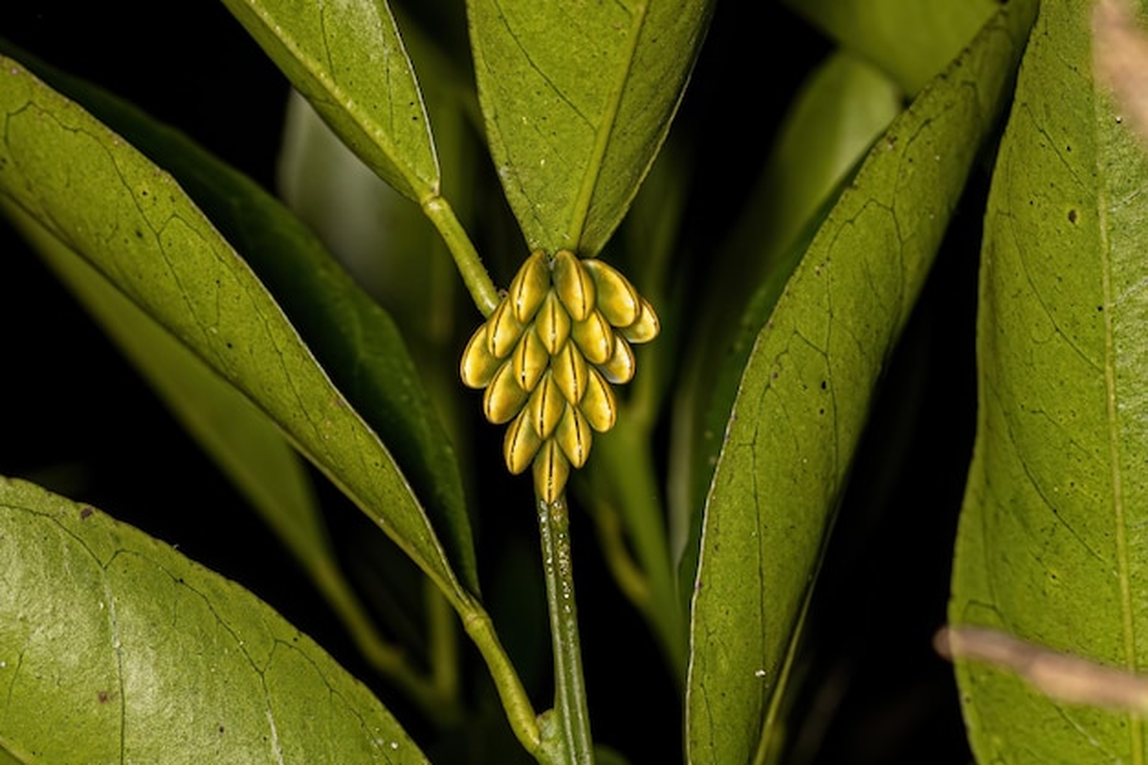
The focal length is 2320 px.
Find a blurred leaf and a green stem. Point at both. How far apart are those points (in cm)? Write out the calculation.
Blurred leaf: at (200, 406), depth ≈ 21.0 cm
Green stem: at (503, 677), depth ≈ 14.4 cm
Difference across the image ≈ 3.3 cm
Depth difference = 21.0 − 14.4 = 6.6 cm
Distance = √(difference across the image² + depth difference²) = √(3.3² + 6.6²) = 7.4 cm
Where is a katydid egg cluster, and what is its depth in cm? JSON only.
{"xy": [556, 362], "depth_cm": 14.2}
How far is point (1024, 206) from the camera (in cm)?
14.4
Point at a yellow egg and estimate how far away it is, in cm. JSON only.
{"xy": [573, 285], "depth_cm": 13.9}
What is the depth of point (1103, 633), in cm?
15.0
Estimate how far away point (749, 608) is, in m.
0.144
